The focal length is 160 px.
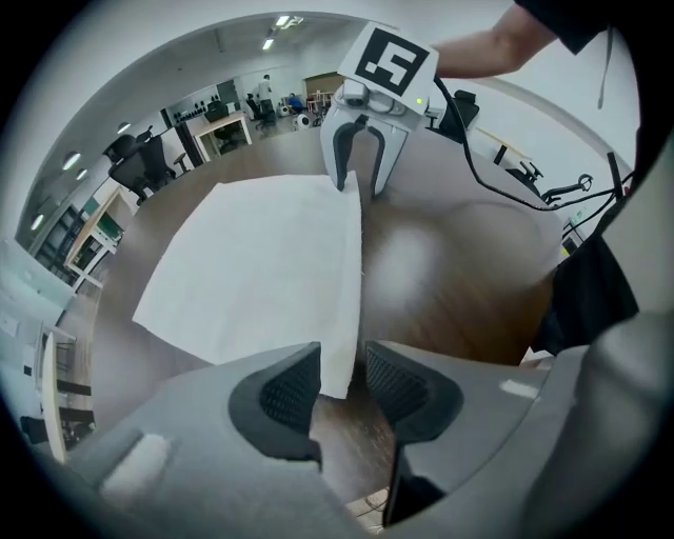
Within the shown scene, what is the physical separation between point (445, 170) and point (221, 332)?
1.563ft

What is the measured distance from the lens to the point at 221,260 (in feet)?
0.576

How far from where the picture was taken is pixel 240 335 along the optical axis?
12.9 cm

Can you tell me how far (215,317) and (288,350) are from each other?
108 millimetres

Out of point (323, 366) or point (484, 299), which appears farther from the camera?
point (484, 299)

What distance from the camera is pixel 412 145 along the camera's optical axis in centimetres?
36.3

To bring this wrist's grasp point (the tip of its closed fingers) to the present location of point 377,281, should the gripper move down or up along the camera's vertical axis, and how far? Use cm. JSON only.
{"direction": "up", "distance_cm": 3.7}

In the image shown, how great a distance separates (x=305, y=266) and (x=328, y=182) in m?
0.169

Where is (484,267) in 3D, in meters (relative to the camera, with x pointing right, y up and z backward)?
(0.181, -0.004, -0.158)

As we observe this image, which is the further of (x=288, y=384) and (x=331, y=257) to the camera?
(x=331, y=257)

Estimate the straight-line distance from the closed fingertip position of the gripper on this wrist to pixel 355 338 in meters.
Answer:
0.021

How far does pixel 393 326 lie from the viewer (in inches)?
5.18

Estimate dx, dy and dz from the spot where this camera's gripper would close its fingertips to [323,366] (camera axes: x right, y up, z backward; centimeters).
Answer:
(-2.1, -3.0, -0.6)

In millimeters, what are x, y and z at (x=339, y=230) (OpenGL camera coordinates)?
(0, 44, -195)

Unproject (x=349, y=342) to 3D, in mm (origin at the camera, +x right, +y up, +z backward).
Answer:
(8, -66, -127)

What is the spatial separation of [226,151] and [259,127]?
1731 millimetres

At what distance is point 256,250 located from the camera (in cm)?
18.2

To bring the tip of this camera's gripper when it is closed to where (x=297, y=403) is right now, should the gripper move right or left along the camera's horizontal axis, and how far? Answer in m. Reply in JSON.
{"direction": "left", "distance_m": 0.033}

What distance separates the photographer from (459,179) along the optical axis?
26.5 centimetres

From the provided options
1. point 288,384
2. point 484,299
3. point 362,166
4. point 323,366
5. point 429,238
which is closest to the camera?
point 288,384

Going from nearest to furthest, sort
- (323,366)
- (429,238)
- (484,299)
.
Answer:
(323,366) → (484,299) → (429,238)

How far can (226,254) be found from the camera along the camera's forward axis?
18.1 cm

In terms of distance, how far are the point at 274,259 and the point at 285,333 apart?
8.4 centimetres

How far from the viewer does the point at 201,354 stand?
116 millimetres

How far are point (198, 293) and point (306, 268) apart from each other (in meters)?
0.138

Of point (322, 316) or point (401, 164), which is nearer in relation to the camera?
point (322, 316)

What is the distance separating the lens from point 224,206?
236 mm
